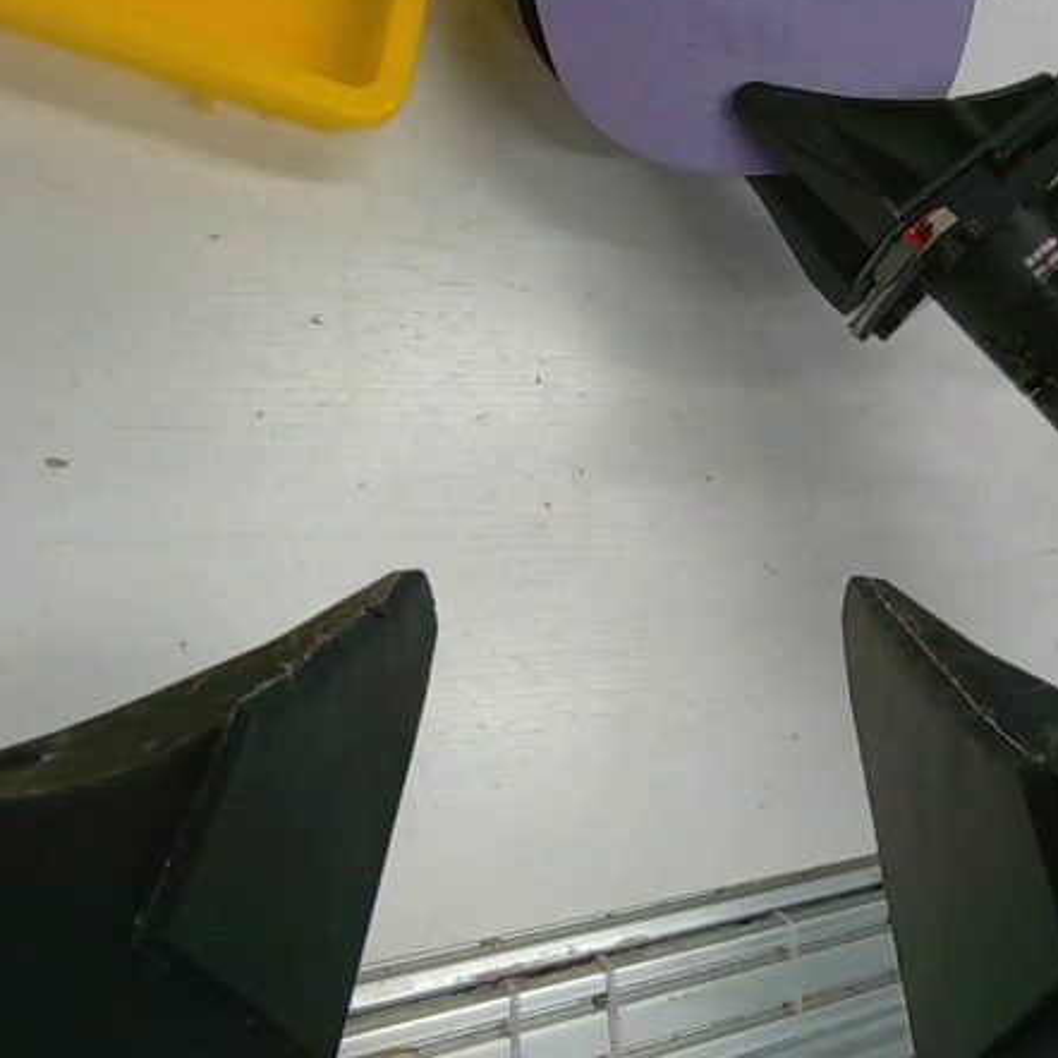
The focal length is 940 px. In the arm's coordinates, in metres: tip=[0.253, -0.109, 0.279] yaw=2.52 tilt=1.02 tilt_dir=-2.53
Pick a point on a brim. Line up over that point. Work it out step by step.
Brim: pixel (657, 27)
Spot straight below the gripper: (356, 559)
Gap right in the picture ≈ 0.081 m
Gap up in the picture ≈ 0.189 m
Picture right, in the arm's axes = (cos(yaw), sin(yaw)) = (cos(2.52), sin(2.52)) = (-0.813, 0.582)
Picture up, in the arm's axes = (-sin(yaw), cos(yaw)) = (-0.582, -0.813)
Move = gap right · picture right + gap up · picture up = 0.081 · (-0.813, 0.582) + 0.189 · (-0.582, -0.813) = (-0.176, -0.107) m
New position = tip + move = (0.253, -0.109) + (-0.176, -0.107) = (0.077, -0.216) m
Distance to move = √((-0.176)² + (-0.107)²) = 0.206 m
Lined up already (within 0.02 m)? 0.206 ≥ 0.02, so no
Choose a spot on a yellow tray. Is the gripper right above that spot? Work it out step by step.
Yellow tray: pixel (274, 10)
Spot straight below the gripper: (356, 559)
Gap right in the picture ≈ -0.038 m
Gap up in the picture ≈ 0.218 m
Picture right, in the arm's axes = (cos(yaw), sin(yaw)) = (cos(2.52), sin(2.52)) = (-0.813, 0.582)
Picture up, in the arm's axes = (-sin(yaw), cos(yaw)) = (-0.582, -0.813)
Move = gap right · picture right + gap up · picture up = -0.038 · (-0.813, 0.582) + 0.218 · (-0.582, -0.813) = (-0.096, -0.199) m
New position = tip + move = (0.253, -0.109) + (-0.096, -0.199) = (0.157, -0.308) m
Distance to move = √((-0.096)² + (-0.199)²) = 0.221 m
Lined up (within 0.02 m)? 0.221 ≥ 0.02, so no
